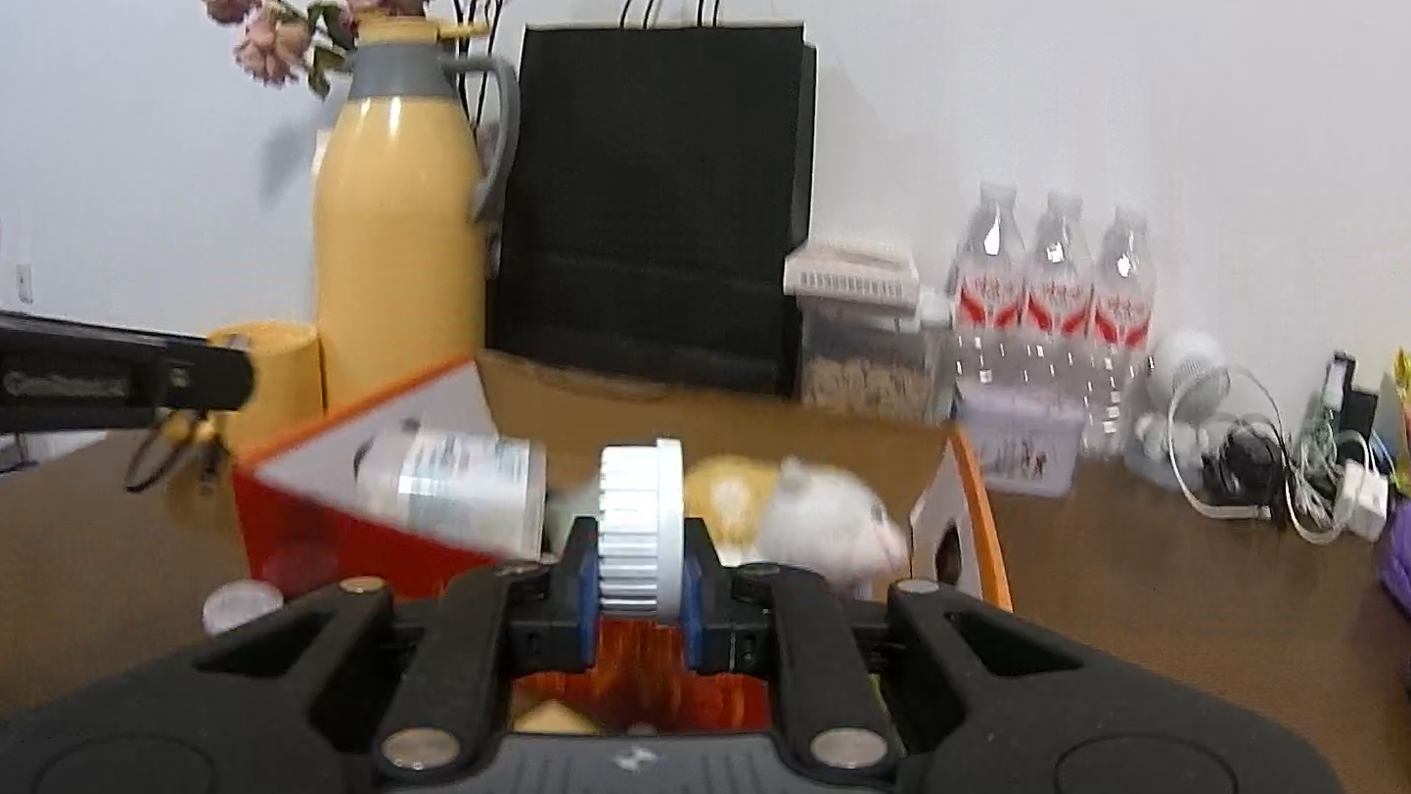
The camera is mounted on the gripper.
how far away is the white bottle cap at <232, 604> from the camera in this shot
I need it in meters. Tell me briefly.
From the lens, the white bottle cap at <232, 604> is about 0.284 m away.
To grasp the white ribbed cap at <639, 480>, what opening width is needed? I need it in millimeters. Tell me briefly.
For the white ribbed cap at <639, 480>, the width is 14 mm.
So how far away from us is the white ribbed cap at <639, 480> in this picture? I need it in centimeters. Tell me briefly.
The distance between the lens and the white ribbed cap at <639, 480> is 12.9 cm.
